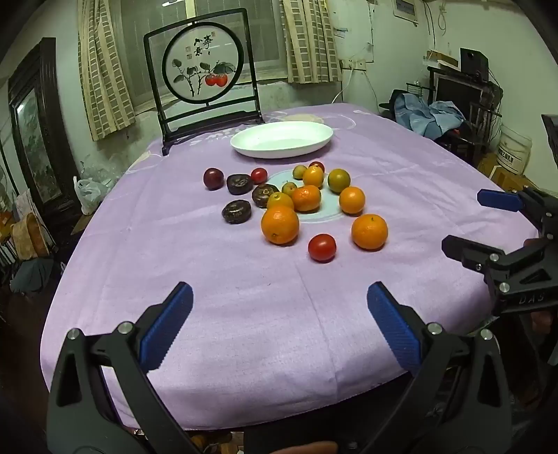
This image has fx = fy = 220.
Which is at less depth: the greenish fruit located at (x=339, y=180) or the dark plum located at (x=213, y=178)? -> The greenish fruit
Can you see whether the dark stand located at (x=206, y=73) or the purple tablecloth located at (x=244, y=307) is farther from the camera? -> The dark stand
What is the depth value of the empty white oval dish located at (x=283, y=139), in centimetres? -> Around 54.0 cm
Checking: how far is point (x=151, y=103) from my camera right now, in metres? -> Around 1.011 m
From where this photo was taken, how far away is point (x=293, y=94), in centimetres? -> Around 118.5 cm
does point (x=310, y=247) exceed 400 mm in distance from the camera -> Nope
